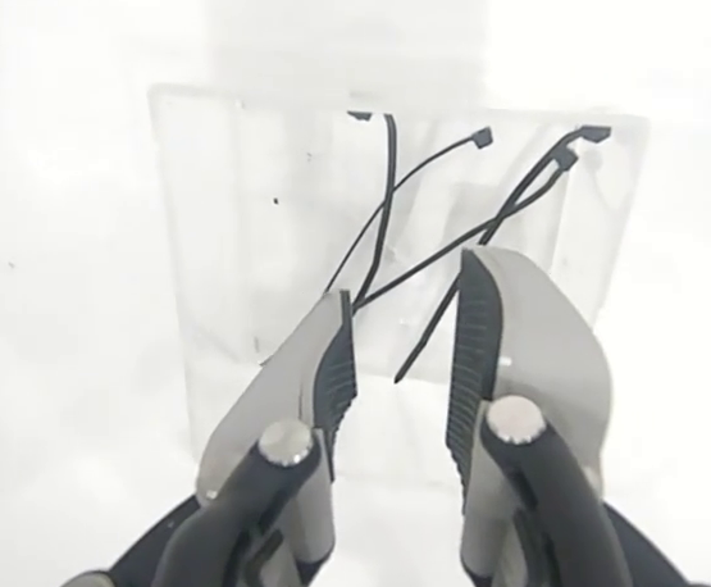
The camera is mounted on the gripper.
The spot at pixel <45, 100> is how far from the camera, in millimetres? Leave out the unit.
155
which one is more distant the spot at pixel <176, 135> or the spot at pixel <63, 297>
spot at pixel <63, 297>
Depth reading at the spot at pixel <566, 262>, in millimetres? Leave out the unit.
152
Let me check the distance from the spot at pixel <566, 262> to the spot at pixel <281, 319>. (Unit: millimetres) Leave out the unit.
83
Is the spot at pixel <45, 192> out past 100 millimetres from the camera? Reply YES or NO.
YES
